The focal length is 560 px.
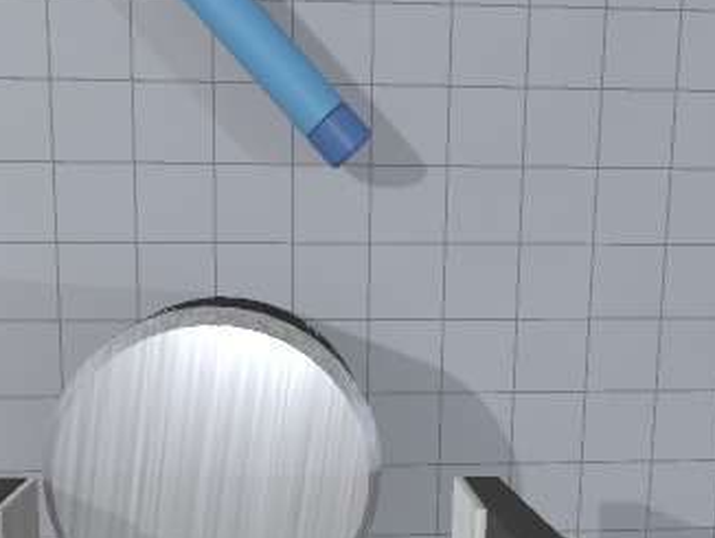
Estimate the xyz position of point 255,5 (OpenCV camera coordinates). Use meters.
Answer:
(-0.028, -0.069, 0.149)

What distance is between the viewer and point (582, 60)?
17.6cm

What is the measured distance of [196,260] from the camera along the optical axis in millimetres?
162

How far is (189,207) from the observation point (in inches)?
6.33

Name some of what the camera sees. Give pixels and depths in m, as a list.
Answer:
- can (213, 466): 0.130 m
- marker (233, 16): 0.147 m

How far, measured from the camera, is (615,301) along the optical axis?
18.1 cm

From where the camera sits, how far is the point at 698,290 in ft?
0.61

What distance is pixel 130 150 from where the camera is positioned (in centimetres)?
15.8

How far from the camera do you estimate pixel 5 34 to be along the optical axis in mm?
151

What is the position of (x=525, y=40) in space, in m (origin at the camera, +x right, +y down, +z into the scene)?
(0.048, -0.067, 0.173)

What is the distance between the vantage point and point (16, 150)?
0.15 m
